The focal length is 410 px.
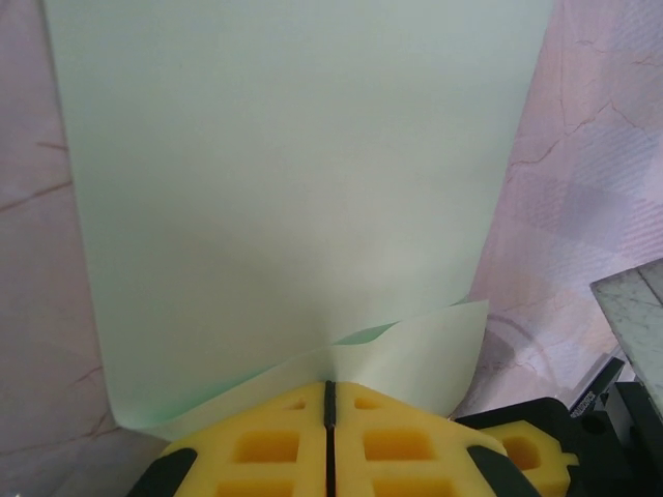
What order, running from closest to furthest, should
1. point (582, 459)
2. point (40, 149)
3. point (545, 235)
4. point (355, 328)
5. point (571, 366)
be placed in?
point (40, 149)
point (355, 328)
point (582, 459)
point (545, 235)
point (571, 366)

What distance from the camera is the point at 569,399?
1.063 feet

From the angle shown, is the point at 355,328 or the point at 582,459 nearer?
the point at 355,328

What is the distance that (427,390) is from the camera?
0.432 ft

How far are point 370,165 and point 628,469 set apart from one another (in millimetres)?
112

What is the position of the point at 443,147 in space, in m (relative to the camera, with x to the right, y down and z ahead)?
(0.026, -0.023, 0.090)

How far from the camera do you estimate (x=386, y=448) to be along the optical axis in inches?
2.78

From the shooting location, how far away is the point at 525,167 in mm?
121

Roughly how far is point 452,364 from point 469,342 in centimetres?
1.0

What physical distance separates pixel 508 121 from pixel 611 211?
14.0 cm

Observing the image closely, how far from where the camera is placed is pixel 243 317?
0.230ft

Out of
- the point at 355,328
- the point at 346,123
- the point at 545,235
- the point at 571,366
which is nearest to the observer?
the point at 346,123

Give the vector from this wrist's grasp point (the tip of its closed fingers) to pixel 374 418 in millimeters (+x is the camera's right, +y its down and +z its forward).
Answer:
(8, -6, -22)

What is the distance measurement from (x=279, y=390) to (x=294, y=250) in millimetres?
31

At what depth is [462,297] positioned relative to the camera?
124mm

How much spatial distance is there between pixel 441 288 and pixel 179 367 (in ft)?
0.243

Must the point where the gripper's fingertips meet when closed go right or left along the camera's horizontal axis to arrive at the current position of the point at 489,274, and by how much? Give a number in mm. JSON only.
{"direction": "right", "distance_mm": 52}

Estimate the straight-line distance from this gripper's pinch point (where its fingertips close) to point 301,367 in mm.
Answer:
14

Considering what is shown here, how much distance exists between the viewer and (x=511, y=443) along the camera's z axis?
0.420ft

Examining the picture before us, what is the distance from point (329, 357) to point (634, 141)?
18.6cm

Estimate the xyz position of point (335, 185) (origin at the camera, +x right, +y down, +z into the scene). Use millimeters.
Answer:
(2, -11, 73)

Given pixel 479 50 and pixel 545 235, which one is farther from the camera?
pixel 545 235

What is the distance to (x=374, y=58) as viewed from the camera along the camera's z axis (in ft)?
0.224

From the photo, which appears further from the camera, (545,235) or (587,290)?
(587,290)

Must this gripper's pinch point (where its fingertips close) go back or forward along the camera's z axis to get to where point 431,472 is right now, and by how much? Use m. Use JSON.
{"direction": "back", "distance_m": 0.036}

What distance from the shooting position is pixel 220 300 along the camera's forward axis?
0.214 ft

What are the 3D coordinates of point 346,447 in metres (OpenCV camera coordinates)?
(0.003, 0.030, 0.062)
